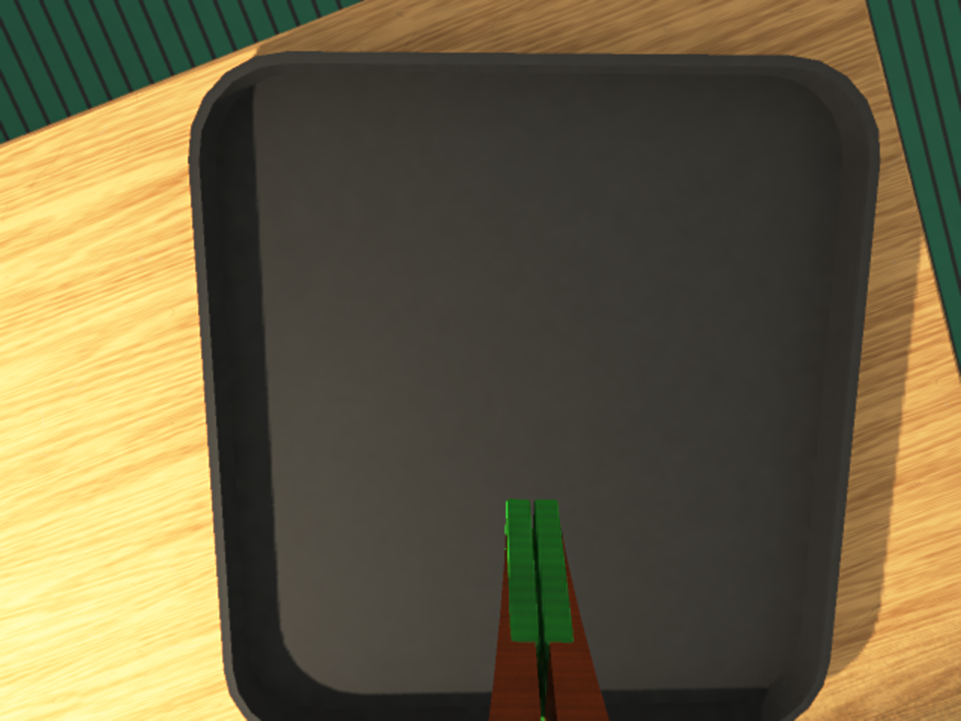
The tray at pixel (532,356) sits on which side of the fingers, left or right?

right

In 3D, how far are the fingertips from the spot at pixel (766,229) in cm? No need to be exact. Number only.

23

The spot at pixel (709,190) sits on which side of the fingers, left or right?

right

